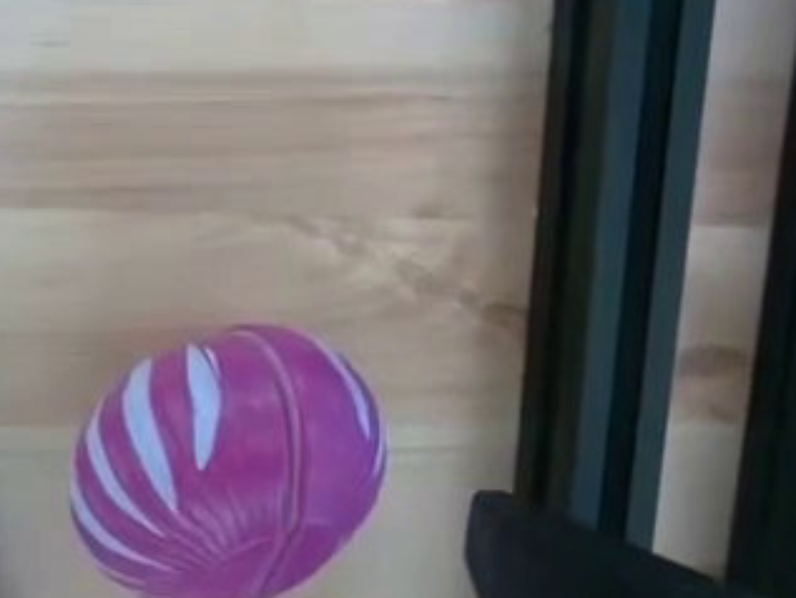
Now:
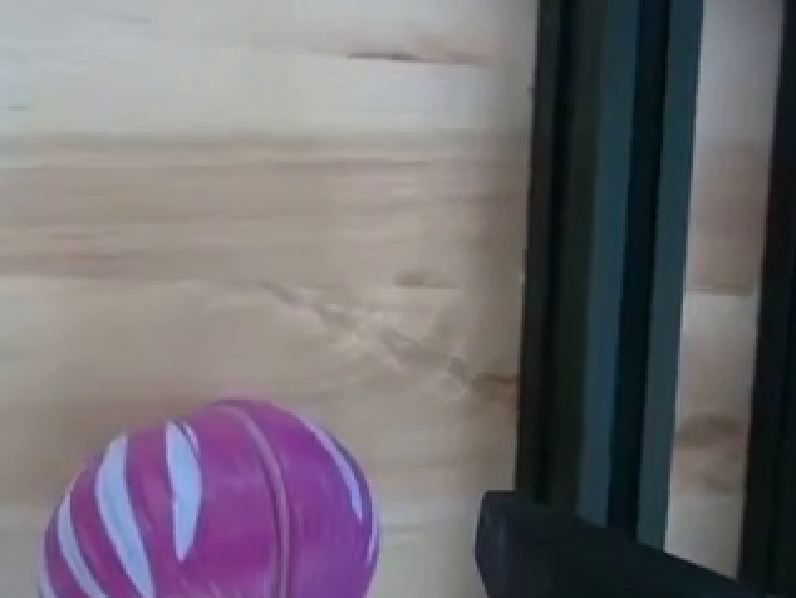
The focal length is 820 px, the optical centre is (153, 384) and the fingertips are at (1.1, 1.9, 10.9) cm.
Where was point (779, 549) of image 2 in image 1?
[777, 478]
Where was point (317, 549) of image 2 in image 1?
[328, 463]
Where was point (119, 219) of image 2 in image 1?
[145, 154]
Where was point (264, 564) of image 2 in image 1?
[278, 475]
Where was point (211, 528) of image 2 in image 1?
[229, 443]
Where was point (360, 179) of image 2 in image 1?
[379, 115]
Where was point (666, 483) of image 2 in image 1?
[664, 425]
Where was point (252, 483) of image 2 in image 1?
[268, 403]
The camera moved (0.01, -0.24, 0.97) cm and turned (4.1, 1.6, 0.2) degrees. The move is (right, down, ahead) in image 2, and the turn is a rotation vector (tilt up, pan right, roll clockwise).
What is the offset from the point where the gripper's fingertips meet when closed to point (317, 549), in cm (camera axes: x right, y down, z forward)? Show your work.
Match in image 1: (328, 463)
Lens distortion: small
With the camera's turn undone = (328, 463) rotated by (-4.1, -1.6, -0.2) degrees = (306, 522)
Shift in y = 522 - 549 = -27 px
Pixels from centre = 522 - 384 = 138 px
Depth = (focal length * move down - pixels from centre * move ahead) / shift = (820 * (-0.24) - 138 * 0.97) / (-27) = (-196.8 - 133.86) / (-27) = -330.66 / (-27) = 12.2 cm
Right of the camera = (x - centre x) * depth / focal length = (317 - 153) * 12.2 / 820 = 2.4 cm
Down from the camera = (y - centre y) * depth / focal length = (549 - 384) * 12.2 / 820 = 2.5 cm
Offset = (right, down, depth) - fingertips = (2.4, 2.5, 12.2) - (1.1, 1.9, 10.9) = (1.3, 0.6, 1.3) cm
Would closing now pinch that exact spot? maybe
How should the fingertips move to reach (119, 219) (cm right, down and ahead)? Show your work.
Match in image 1: (145, 154)
Lens distortion: small
With the camera's turn undone = (145, 154) rotated by (-4.1, -1.6, -0.2) degrees = (122, 216)
Shift in x = 122 - 119 = 3 px, too small to triangulate
Depth by eye ≈ 15.3 cm
Right of the camera = (x - centre x) * depth / focal length = (119 - 153) * 15.3 / 820 = -0.6 cm
Down from the camera = (y - centre y) * depth / focal length = (219 - 384) * 15.3 / 820 = -3.1 cm
Offset = (right, down, depth) - fingertips = (-0.6, -3.1, 15.3) - (1.1, 1.9, 10.9) = (-1.7, -5.0, 4.4) cm
Would closing now pinch that exact spot? no
